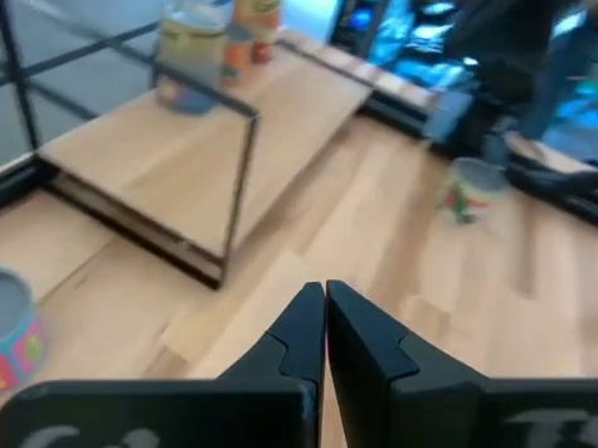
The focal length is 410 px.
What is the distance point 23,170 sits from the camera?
14.47 inches

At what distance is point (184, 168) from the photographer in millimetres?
386

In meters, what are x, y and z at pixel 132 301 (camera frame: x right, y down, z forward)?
(-0.136, 0.063, 0.328)

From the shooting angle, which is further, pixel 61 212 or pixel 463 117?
pixel 463 117

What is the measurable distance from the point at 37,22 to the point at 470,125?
2.57m

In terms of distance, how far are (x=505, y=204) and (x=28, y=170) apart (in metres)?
0.58

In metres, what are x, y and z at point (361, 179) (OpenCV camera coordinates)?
(0.080, -0.057, 0.529)

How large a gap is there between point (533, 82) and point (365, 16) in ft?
6.47

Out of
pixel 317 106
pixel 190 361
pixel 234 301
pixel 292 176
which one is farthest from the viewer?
pixel 317 106

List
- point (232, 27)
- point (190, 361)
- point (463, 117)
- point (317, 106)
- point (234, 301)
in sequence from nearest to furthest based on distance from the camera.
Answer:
point (190, 361)
point (234, 301)
point (232, 27)
point (317, 106)
point (463, 117)

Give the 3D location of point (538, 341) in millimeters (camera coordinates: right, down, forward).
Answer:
(242, 119, 417)

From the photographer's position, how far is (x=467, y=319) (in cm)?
41.3

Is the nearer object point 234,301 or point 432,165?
point 234,301

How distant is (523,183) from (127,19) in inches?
105.56

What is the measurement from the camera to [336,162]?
1.769 ft

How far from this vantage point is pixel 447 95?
68.9cm

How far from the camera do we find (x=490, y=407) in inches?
1.42

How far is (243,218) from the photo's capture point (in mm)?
363

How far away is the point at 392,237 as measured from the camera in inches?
18.46

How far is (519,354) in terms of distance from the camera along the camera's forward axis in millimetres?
400

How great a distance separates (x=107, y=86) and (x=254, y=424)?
89.61 inches

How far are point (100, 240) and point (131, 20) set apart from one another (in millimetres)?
2680

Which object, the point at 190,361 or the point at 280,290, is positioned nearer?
the point at 190,361
